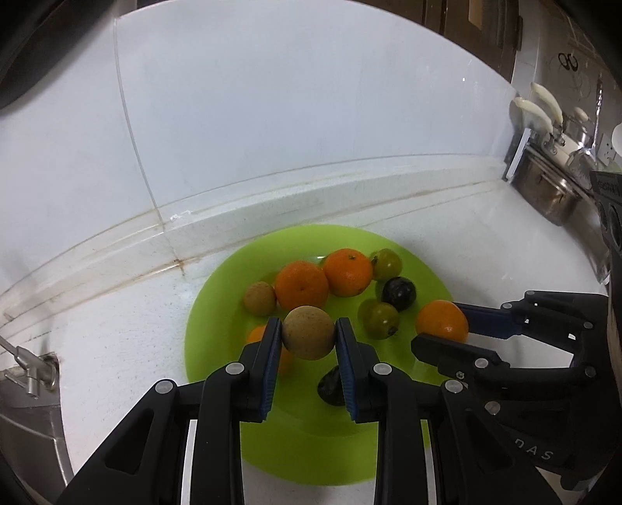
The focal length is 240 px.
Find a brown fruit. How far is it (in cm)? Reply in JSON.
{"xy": [307, 332], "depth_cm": 10.3}
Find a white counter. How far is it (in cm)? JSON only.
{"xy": [116, 341], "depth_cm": 16.0}
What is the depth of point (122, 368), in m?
0.144
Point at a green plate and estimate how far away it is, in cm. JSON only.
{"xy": [311, 443], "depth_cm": 11.8}
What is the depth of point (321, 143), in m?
0.219
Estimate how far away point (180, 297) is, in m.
0.197
